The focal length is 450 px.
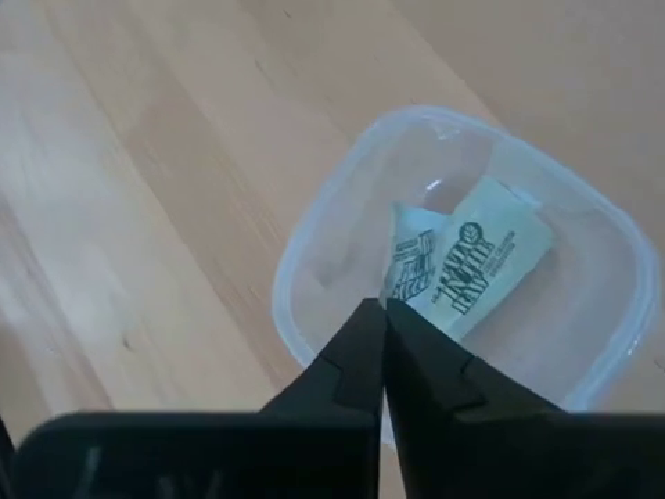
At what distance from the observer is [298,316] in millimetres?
195

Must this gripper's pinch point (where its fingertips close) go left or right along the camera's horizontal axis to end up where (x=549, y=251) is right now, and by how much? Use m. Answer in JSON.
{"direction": "right", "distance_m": 0.060}

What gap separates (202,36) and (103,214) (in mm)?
106

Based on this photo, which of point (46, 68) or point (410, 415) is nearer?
point (410, 415)

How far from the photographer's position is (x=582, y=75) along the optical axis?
0.147 metres

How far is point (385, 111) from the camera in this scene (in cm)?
17.6

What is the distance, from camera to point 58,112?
25.5 centimetres

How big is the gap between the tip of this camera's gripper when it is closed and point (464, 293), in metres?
0.048

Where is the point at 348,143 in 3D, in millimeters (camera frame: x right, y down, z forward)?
(7, -43, 183)

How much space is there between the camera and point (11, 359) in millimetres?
278

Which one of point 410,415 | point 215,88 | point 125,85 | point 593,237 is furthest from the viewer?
point 125,85

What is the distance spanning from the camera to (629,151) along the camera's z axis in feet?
0.467

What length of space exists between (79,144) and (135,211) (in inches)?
2.17

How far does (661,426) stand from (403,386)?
0.167 feet

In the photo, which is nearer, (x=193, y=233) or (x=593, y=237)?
(x=593, y=237)

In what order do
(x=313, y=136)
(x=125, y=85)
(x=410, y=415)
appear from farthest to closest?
(x=125, y=85) > (x=313, y=136) > (x=410, y=415)

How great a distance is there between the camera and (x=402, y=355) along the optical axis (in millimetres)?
80

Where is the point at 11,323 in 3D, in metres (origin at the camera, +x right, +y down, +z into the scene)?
(-0.196, 0.045, 0.277)

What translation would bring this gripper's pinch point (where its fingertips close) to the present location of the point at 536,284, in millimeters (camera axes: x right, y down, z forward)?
(57, -6, 45)

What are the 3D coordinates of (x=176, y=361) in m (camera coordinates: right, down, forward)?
(-0.077, 0.055, 0.225)

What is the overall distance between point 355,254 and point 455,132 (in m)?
0.061

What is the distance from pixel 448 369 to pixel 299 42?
0.542 ft

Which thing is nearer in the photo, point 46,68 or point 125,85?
point 125,85

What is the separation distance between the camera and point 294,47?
192mm

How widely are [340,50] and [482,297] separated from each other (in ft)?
0.372

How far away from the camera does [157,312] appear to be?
0.751 feet

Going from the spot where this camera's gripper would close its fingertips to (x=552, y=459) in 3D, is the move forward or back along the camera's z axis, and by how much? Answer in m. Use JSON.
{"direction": "back", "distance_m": 0.074}
